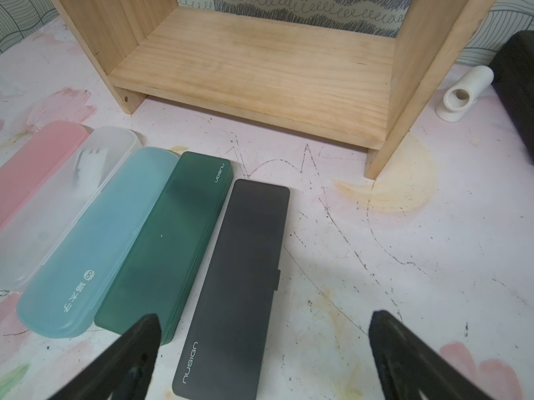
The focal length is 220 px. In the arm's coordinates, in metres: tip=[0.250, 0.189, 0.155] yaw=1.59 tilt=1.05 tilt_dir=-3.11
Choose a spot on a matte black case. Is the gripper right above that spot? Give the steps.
Matte black case: at (222, 355)
Spot straight below the gripper: (265, 339)
Error right in the picture ≈ -0.037 m
Error up in the picture ≈ -0.011 m
Picture right, in the arm's axes = (cos(yaw), sin(yaw)) = (cos(1.59), sin(1.59)) = (-0.019, 1.000)
Picture up, in the arm's axes = (-sin(yaw), cos(yaw)) = (-1.000, -0.019)
Move = error right × picture right + error up × picture up = -0.037 × (-0.019, 1.000) + (-0.011) × (-1.000, -0.019) = (0.012, -0.037) m
Goal = tip + move = (0.250, 0.189) + (0.012, -0.037) = (0.262, 0.152) m
Length of the move = √(0.012² + (-0.037)²) = 0.039 m
Lined up (within 0.02 m)? 0.039 ≥ 0.02, so no
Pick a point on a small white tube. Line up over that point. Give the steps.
Small white tube: at (463, 94)
Spot straight below the gripper: (265, 339)
Error right in the picture ≈ 0.268 m
Error up in the picture ≈ 0.268 m
Picture right, in the arm's axes = (cos(yaw), sin(yaw)) = (cos(1.59), sin(1.59)) = (-0.019, 1.000)
Picture up, in the arm's axes = (-sin(yaw), cos(yaw)) = (-1.000, -0.019)
Move = error right × picture right + error up × picture up = 0.268 × (-0.019, 1.000) + 0.268 × (-1.000, -0.019) = (-0.273, 0.263) m
Goal = tip + move = (0.250, 0.189) + (-0.273, 0.263) = (-0.023, 0.452) m
Length of the move = √((-0.273)² + 0.263²) = 0.379 m
Already lined up (within 0.02 m)? 0.379 ≥ 0.02, so no
